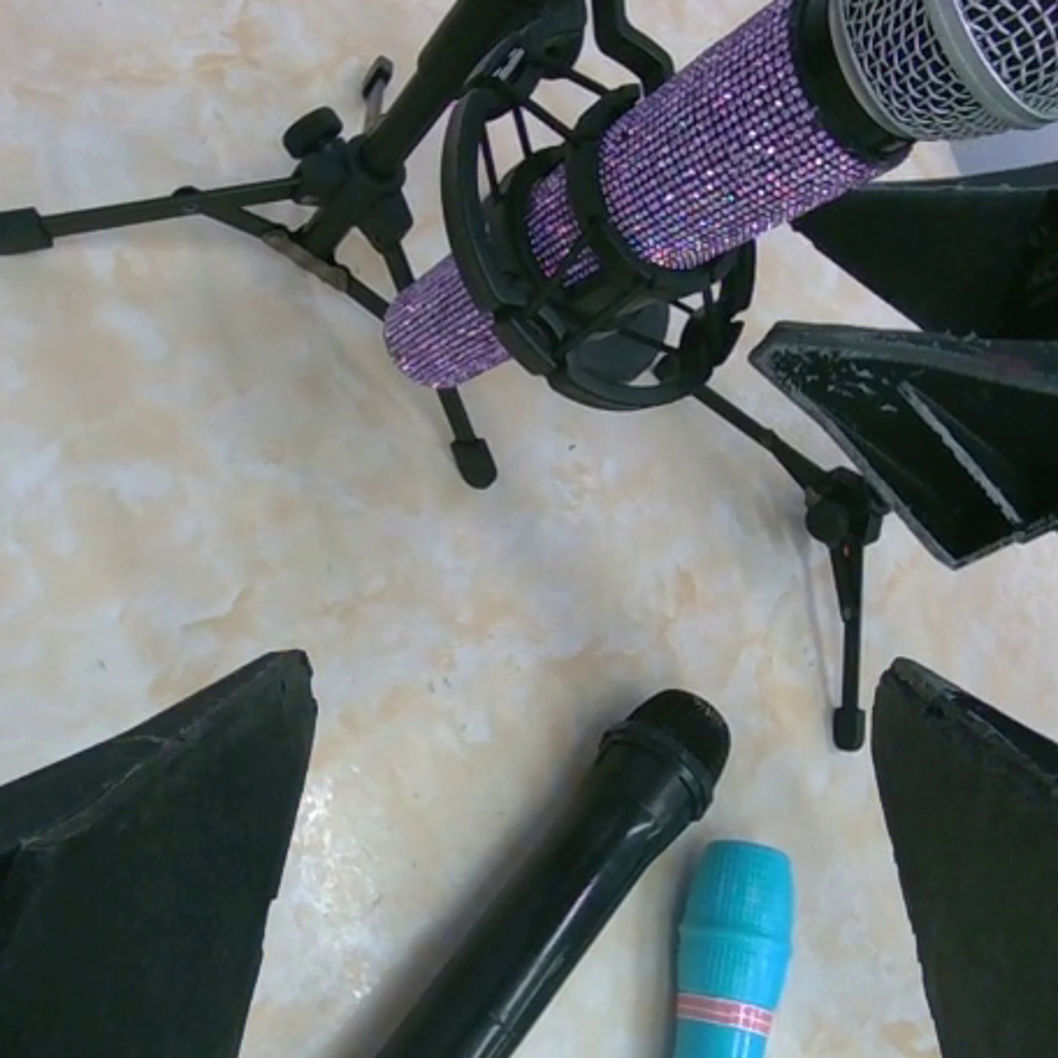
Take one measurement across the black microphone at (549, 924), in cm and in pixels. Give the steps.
True span ≈ 3.5 cm
Edges: (501, 890), (584, 950)
Apparent span = √((584 − 501)² + (950 − 890)²) = 102 px
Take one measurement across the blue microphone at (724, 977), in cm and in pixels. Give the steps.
True span ≈ 4.2 cm
Edges: (675, 973), (784, 982)
Apparent span = √((784 − 675)² + (982 − 973)²) = 109 px
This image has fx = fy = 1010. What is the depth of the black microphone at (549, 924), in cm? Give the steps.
Depth = focal length × true span / apparent span = 1010 × 3.5 / 102 = 34.7 cm
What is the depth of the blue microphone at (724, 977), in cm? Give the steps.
Depth = focal length × true span / apparent span = 1010 × 4.2 / 109 = 38.9 cm
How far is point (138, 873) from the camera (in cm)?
9.4
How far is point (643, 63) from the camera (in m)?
0.265
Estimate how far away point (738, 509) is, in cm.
51.4
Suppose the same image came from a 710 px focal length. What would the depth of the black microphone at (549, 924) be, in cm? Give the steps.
Depth = focal length × true span / apparent span = 710 × 3.5 / 102 = 24.4 cm
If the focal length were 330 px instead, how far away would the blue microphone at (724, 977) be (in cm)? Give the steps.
Depth = focal length × true span / apparent span = 330 × 4.2 / 109 = 12.7 cm
